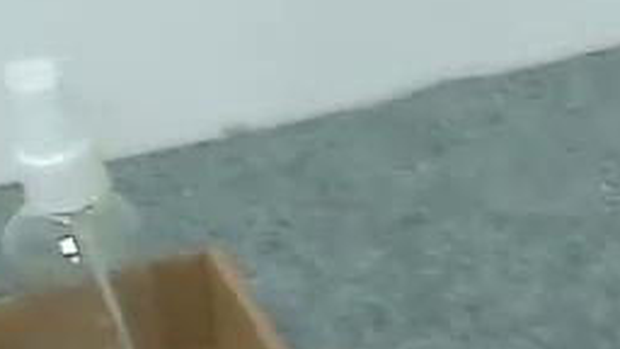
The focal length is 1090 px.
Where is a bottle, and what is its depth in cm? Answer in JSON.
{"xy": [73, 233], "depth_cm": 35.3}
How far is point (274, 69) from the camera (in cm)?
58.3
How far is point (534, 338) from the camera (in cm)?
45.8
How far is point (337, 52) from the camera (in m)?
0.598
